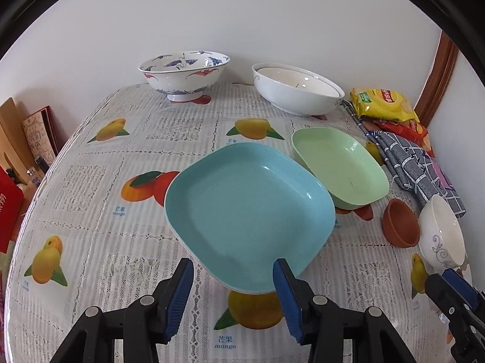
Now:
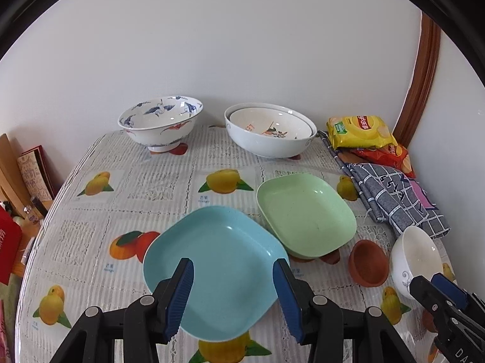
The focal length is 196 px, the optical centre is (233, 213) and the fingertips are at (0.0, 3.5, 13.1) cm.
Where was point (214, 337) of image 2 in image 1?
[249, 288]
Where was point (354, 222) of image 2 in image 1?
[386, 180]
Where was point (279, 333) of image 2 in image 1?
[320, 289]
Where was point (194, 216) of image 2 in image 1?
[223, 153]
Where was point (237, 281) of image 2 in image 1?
[274, 226]
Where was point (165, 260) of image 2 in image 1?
[191, 198]
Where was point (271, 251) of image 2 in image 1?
[312, 194]
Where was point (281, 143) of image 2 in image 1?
[311, 98]
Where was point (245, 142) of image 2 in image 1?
[274, 94]
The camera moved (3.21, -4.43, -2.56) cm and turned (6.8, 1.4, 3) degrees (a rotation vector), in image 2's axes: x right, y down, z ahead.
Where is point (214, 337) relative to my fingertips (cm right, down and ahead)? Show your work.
In image 1: (249, 288)
Lens distortion: too large to triangulate
Estimated depth ≈ 15.7 cm
Right of the camera ≈ -1.7 cm
Down from the camera ≈ 11.6 cm
Offset = (right, down, depth) − fingertips = (-1.7, 11.6, 15.7) − (0.0, 3.5, 13.1) = (-1.7, 8.1, 2.6) cm
Between the fingers? no
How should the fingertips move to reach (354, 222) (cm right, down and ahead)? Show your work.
In image 1: (386, 180)
Lens distortion: too large to triangulate
Estimated depth ≈ 25.0 cm
Right of the camera ≈ 18.0 cm
Down from the camera ≈ 1.2 cm
Offset = (right, down, depth) − fingertips = (18.0, 1.2, 25.0) − (0.0, 3.5, 13.1) = (18.0, -2.3, 11.9) cm
Between the fingers? no
